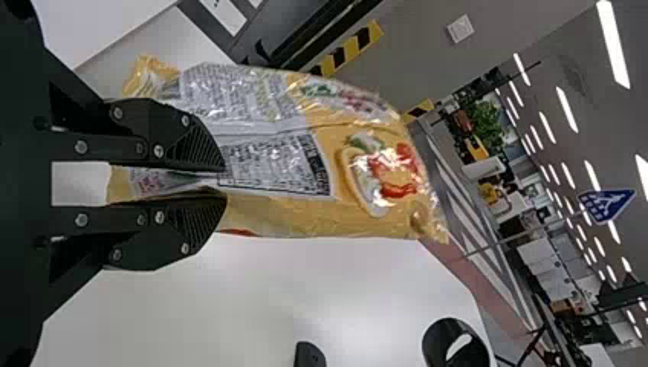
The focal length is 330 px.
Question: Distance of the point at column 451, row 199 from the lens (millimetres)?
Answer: 5730 millimetres

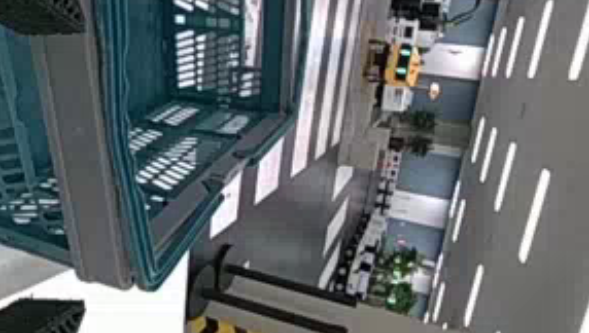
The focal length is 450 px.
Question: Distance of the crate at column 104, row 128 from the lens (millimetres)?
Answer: 199 millimetres

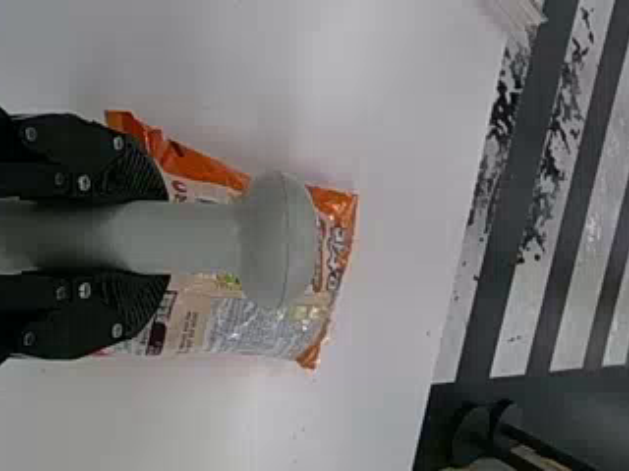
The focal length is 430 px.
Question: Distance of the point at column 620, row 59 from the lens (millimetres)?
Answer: 2614 millimetres

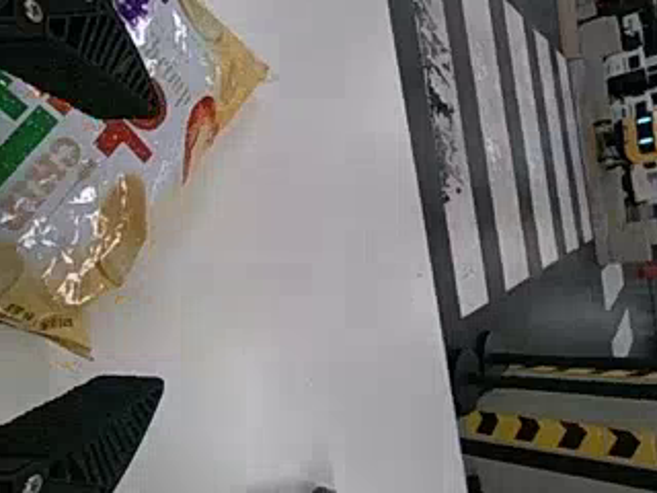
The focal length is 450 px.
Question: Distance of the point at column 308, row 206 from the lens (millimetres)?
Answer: 394 millimetres

